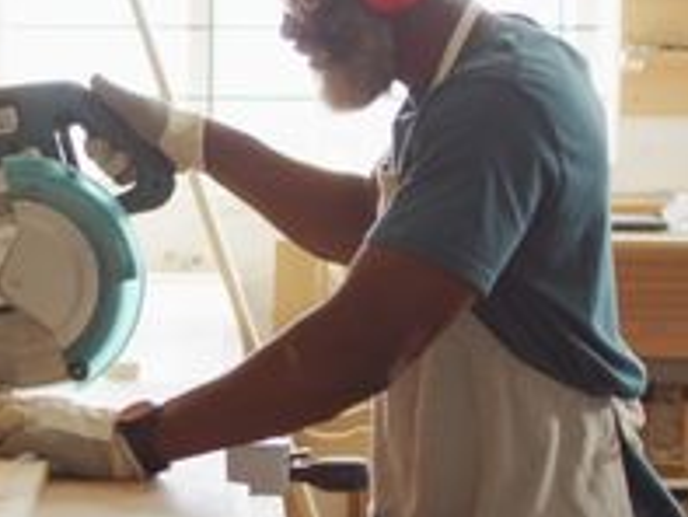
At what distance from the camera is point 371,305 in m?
2.24

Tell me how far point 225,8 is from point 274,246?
676mm

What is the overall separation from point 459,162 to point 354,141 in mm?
3526

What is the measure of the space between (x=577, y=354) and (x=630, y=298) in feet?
7.53

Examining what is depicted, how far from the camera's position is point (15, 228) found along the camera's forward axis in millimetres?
2527

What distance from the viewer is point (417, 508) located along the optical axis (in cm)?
246

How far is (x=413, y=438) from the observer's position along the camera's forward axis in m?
2.46

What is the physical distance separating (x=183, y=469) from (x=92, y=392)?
0.78m

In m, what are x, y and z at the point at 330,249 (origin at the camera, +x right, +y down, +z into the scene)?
(-0.02, -0.01, 2.92)

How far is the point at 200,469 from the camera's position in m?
2.66

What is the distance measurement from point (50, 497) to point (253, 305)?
3038mm

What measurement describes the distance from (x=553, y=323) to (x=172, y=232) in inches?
132

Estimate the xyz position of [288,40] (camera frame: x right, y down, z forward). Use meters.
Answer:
(-0.06, -0.23, 2.57)

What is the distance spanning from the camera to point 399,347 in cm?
225

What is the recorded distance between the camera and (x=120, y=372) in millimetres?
3580

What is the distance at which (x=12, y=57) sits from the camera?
581cm

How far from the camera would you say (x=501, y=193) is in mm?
2258

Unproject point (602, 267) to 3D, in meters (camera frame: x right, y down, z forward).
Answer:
(0.26, 0.01, 2.46)
